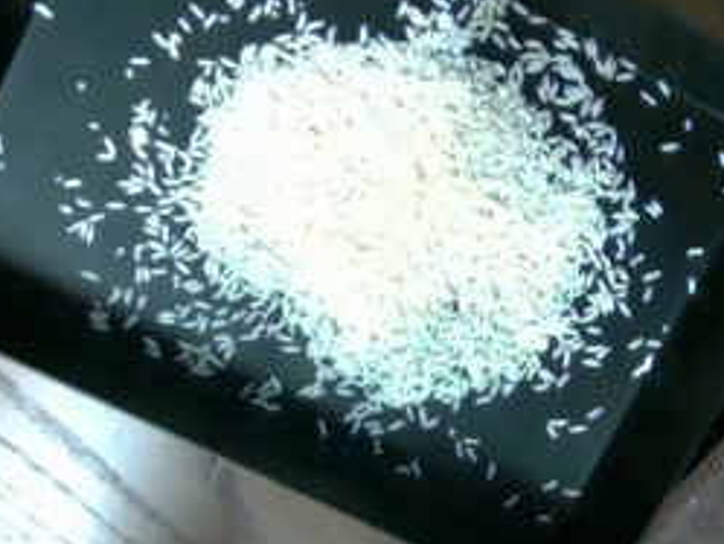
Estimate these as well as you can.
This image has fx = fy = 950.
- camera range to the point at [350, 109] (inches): 12.9
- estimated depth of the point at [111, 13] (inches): 12.7
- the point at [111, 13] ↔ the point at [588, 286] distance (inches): 7.5
